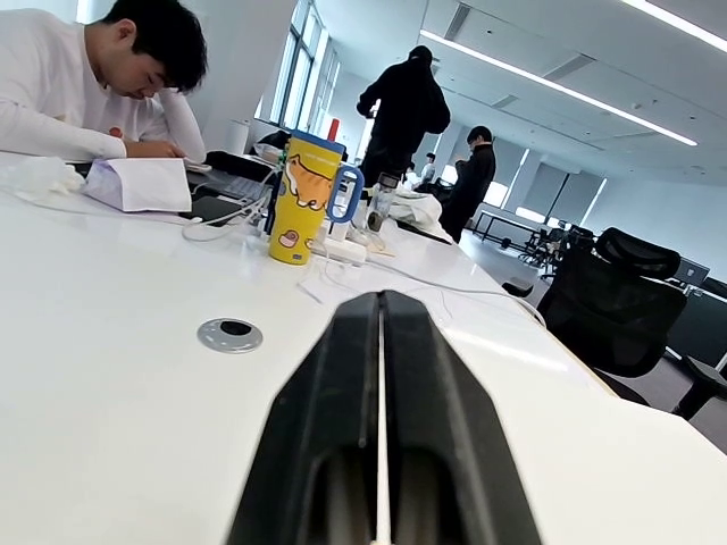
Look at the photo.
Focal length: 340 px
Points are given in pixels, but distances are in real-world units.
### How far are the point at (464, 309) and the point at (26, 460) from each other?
59.8 centimetres

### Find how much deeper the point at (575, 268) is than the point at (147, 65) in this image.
58.7 centimetres

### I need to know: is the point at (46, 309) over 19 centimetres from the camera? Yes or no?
yes

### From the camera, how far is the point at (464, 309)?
65.3 centimetres

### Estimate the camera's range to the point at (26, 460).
17.3 centimetres

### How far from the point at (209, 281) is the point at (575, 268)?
146.0 centimetres

